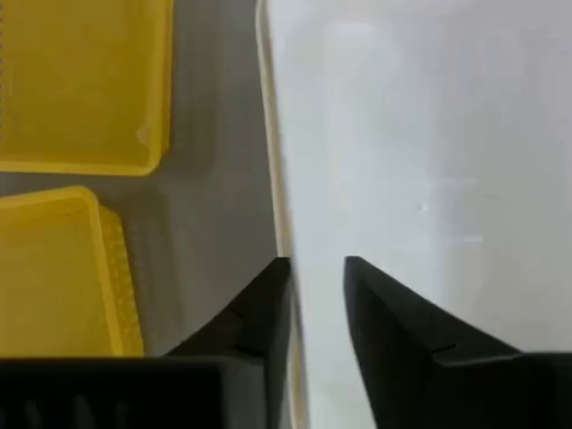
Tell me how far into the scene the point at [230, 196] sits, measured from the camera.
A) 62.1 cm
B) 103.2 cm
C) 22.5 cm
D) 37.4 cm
C

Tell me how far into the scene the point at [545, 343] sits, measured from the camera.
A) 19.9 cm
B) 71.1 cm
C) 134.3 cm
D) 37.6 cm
A

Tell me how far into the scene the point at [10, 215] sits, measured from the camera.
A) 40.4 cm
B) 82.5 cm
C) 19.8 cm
C

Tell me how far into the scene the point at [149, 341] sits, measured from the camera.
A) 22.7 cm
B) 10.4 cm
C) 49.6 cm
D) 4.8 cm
A

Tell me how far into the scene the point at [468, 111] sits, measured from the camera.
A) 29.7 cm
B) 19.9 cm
B

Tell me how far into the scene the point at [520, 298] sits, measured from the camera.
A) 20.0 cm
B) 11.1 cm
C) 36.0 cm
A

